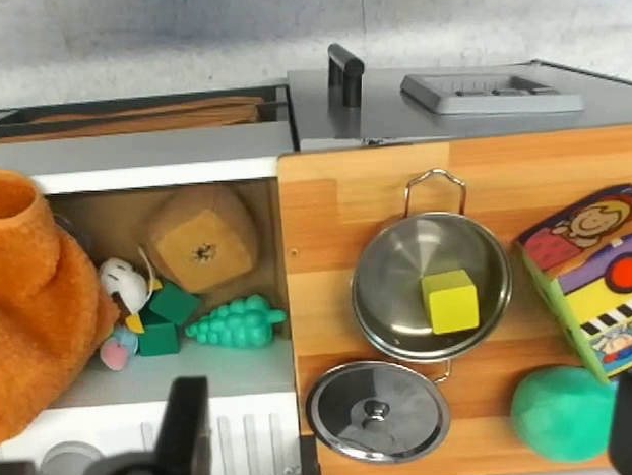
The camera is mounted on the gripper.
For a 8 inches opening, is the small steel pan narrow enough?
a. No b. Yes
Answer: b
What's the spatial distance between the small steel pan near (395, 264) and the yellow cube near (451, 301)?
a. 1.7 inches b. 0.4 inches c. 0.2 inches d. 0.8 inches
Answer: a
From the camera, how far is the small steel pan?
a. 19.0 inches b. 32.3 inches c. 6.6 inches d. 11.2 inches
Answer: a
Depth reading at the green ball?
a. 6.2 inches b. 18.4 inches c. 10.7 inches d. 31.6 inches
Answer: b
